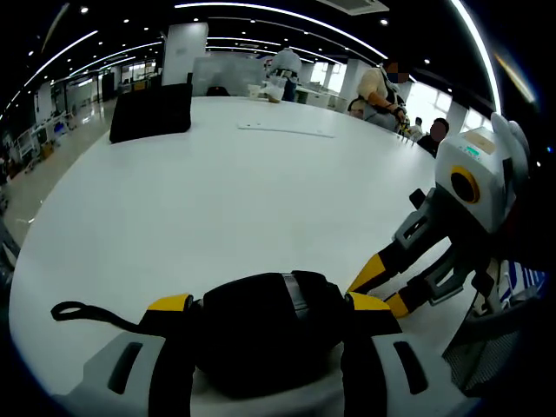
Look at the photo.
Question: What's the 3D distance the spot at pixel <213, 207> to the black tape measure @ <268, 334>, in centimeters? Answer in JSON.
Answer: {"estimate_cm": 18.1}

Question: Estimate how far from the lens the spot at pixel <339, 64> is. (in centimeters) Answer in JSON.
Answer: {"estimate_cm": 443.5}

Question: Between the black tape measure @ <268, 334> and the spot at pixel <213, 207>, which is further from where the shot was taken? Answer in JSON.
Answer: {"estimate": "spot at pixel <213, 207>"}

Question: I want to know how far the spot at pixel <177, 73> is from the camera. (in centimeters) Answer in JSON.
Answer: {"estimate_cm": 284.1}

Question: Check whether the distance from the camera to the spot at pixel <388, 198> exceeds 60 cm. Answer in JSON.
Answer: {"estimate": false}

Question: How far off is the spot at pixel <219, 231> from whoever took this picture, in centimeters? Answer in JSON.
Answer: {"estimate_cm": 19.1}

